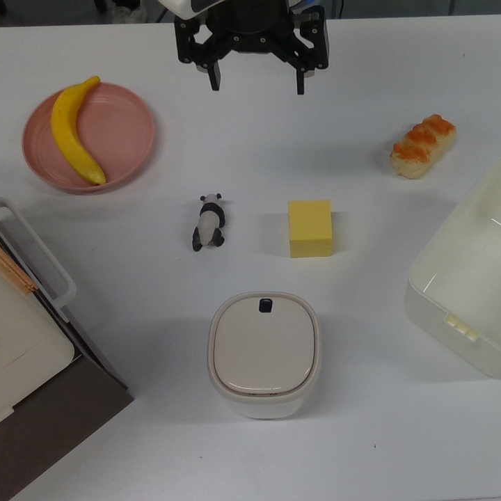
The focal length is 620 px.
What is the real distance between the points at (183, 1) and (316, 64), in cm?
18.1
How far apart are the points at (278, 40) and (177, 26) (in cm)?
9.7
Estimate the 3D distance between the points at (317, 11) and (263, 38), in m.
0.058
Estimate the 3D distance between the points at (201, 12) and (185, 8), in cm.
11.5
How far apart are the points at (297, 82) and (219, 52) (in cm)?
8.9
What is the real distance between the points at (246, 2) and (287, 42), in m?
0.099
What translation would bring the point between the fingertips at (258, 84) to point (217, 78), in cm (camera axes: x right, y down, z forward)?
-4.3, -0.4, -1.0
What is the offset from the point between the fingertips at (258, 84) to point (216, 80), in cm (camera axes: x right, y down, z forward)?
-4.4, 0.0, -1.5
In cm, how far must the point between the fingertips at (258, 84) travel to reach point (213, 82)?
4.9
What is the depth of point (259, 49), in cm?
61.6
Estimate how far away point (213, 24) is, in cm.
58.9
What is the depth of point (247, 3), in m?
0.531
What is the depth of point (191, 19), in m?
0.593
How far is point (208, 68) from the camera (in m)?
0.646
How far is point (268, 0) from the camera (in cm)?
53.8
